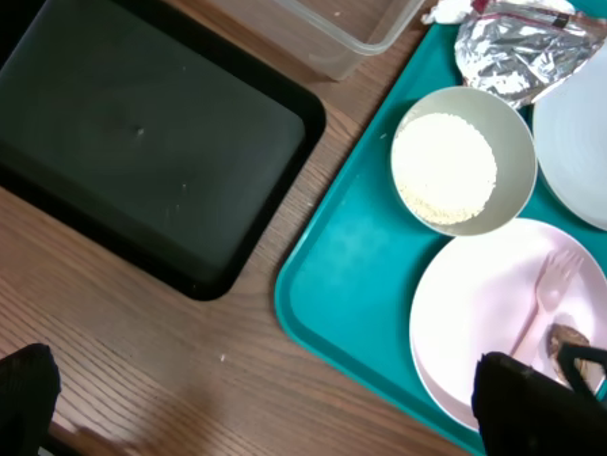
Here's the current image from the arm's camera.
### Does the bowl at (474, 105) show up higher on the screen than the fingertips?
yes

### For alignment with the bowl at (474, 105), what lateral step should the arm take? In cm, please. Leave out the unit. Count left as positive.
-17.2

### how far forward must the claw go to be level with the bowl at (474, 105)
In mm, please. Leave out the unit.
295

